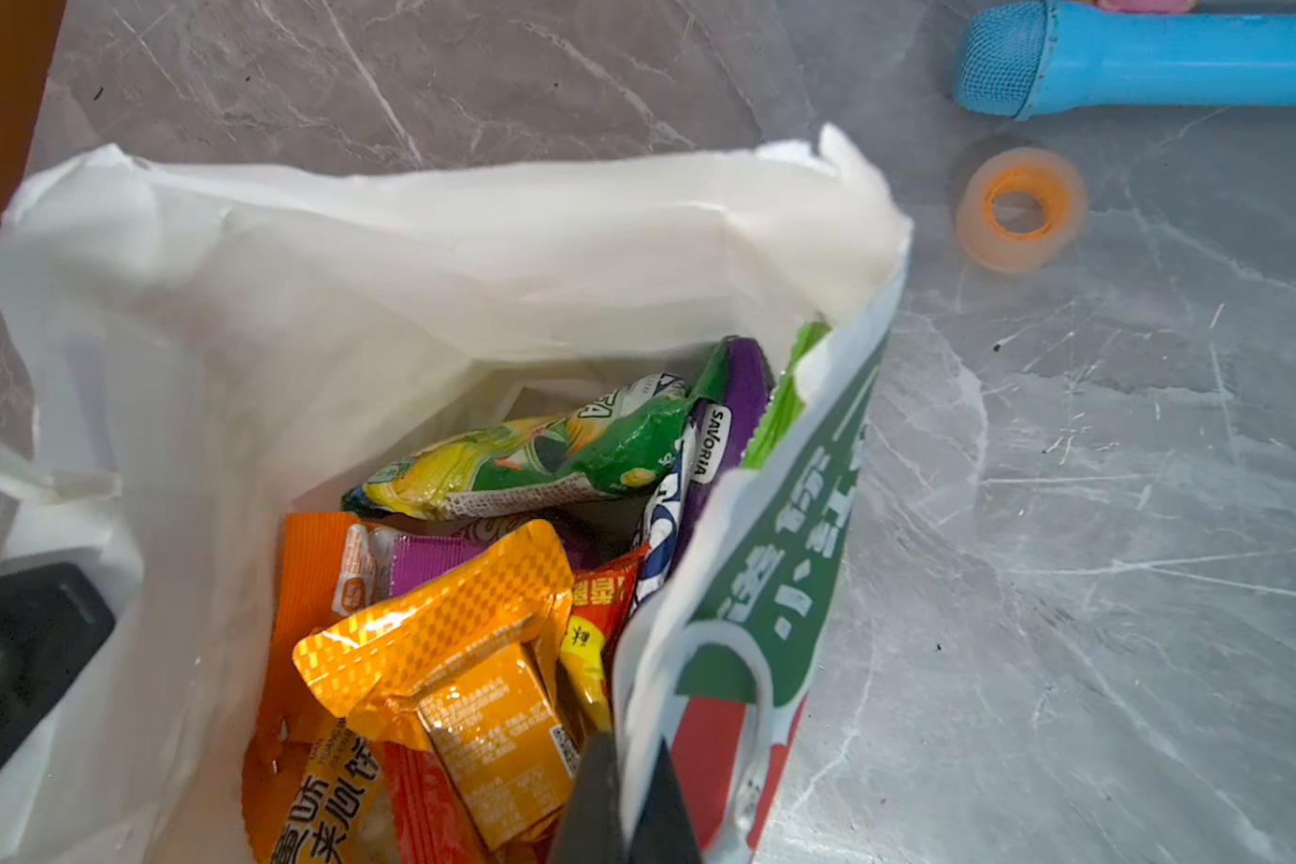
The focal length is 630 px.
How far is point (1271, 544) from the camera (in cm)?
26.5
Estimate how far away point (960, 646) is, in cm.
29.0
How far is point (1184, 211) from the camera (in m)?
0.293
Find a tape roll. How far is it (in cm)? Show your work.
Position in the image: (1029, 171)
Edge pixels: (979, 169), (1061, 251)
Size in the image = sqrt((1061 - 979)^2 + (251 - 169)^2) = 116 px
True size ≈ 5.2 cm
Depth = focal length * true size / size in the image = 630 * 5.2 / 116 = 28.2 cm
